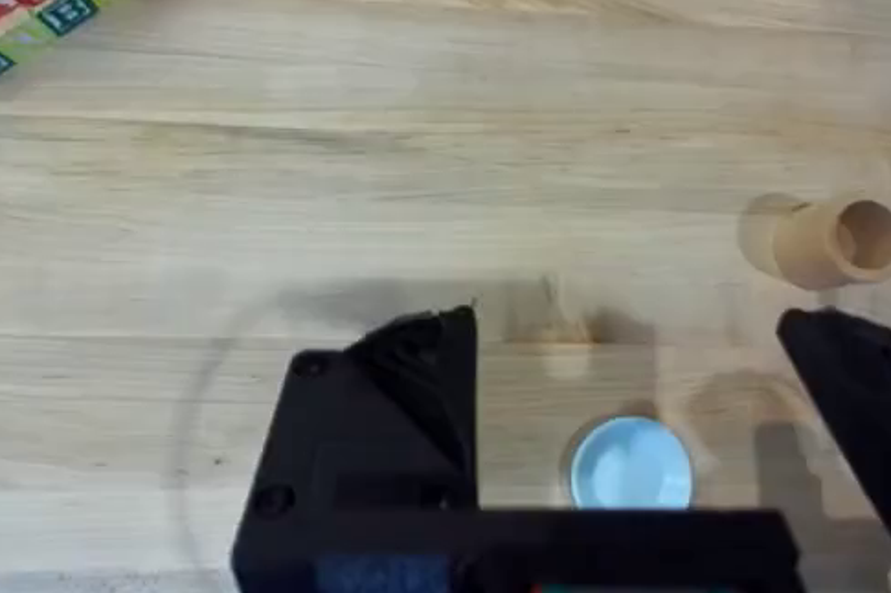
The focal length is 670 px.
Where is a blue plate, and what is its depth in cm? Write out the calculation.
Pixel: (632, 461)
Edge pixels: (572, 462), (689, 462)
Size in pixels = 689 − 572 = 117 px
Actual size ≈ 7.8 cm
Depth = focal length × actual size ÷ size in pixels = 670 × 7.8 ÷ 117 = 44.7 cm
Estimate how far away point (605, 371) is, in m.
0.447
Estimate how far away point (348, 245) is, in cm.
43.8
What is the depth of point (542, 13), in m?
0.468
